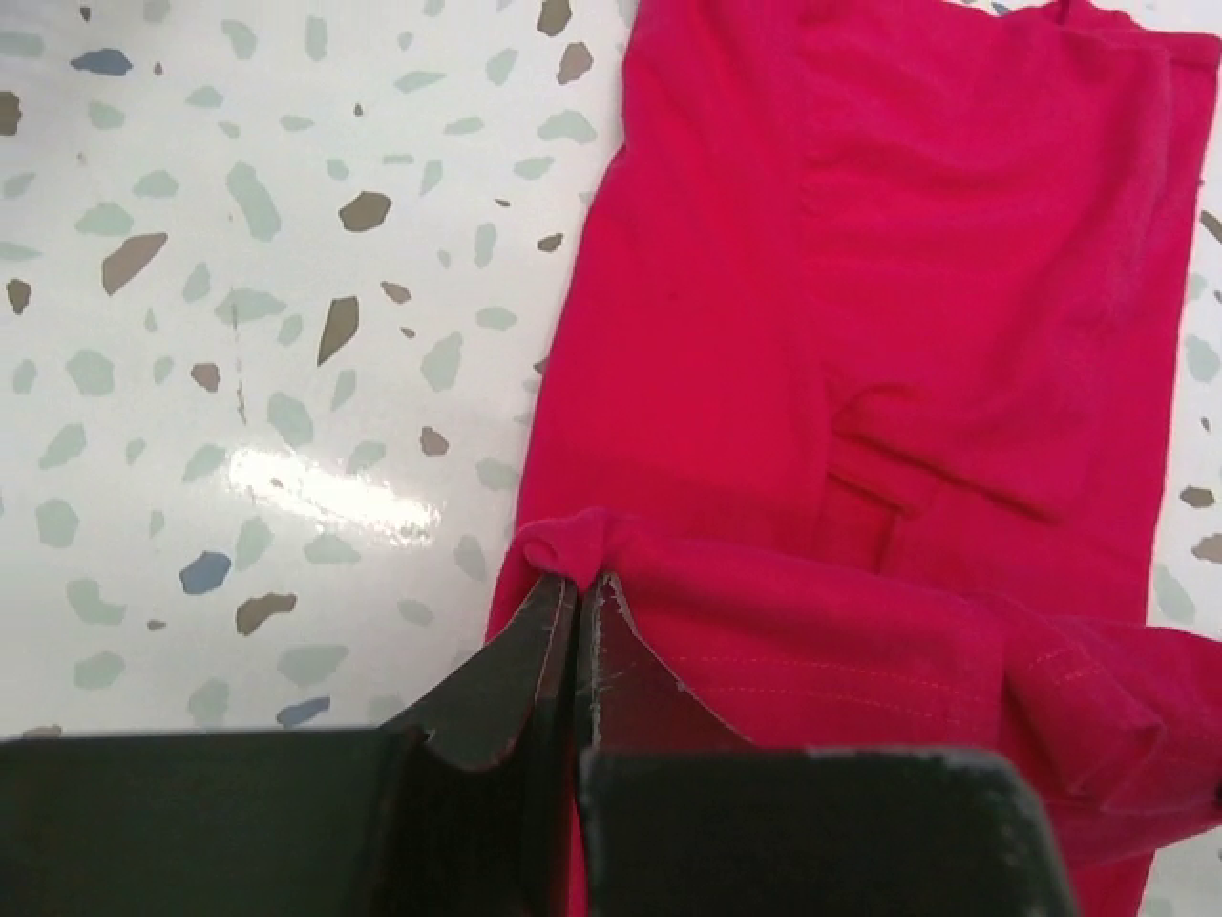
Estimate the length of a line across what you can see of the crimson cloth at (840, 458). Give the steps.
Real size ≈ 23.4 cm
Edge pixels: (527, 458), (1163, 458)
Size in the image = 1163 − 527 = 636 px
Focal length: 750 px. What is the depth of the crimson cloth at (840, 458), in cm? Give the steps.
Distance from the camera = focal length × real size / size in the image = 750 × 23.4 / 636 = 27.6 cm
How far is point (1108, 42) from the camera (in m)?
0.298
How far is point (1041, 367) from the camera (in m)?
0.266
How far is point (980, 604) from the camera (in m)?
0.173
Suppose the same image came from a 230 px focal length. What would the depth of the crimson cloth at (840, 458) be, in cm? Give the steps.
Distance from the camera = focal length × real size / size in the image = 230 × 23.4 / 636 = 8.5 cm
